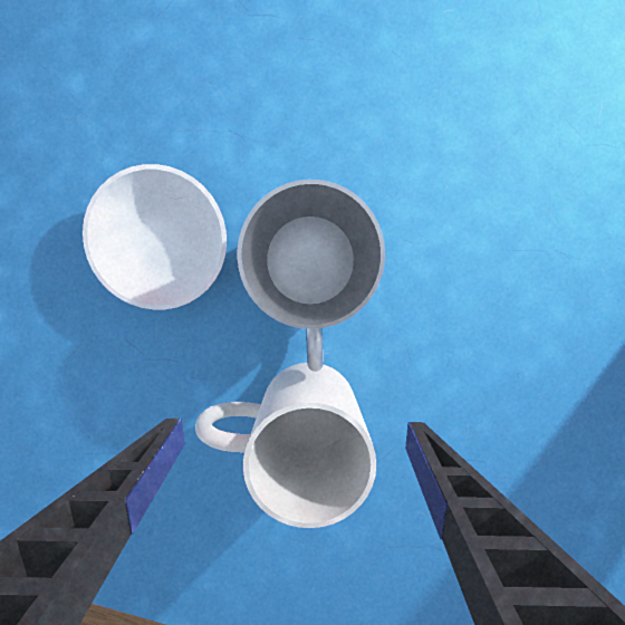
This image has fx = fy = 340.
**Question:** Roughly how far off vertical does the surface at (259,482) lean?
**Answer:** 0°

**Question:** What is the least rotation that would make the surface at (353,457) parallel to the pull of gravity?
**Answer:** 0°

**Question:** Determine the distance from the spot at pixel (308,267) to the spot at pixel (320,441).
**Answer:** 13.6 cm

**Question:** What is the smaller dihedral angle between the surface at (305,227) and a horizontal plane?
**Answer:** 0°

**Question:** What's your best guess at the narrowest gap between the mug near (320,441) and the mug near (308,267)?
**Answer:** 0.7 cm

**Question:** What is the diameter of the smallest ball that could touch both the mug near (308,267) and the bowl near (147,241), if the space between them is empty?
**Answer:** 1.9 cm

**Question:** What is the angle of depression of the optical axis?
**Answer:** 83°

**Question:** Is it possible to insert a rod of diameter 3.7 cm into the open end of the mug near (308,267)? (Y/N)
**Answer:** Y

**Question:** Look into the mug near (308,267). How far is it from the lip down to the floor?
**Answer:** 6.8 cm

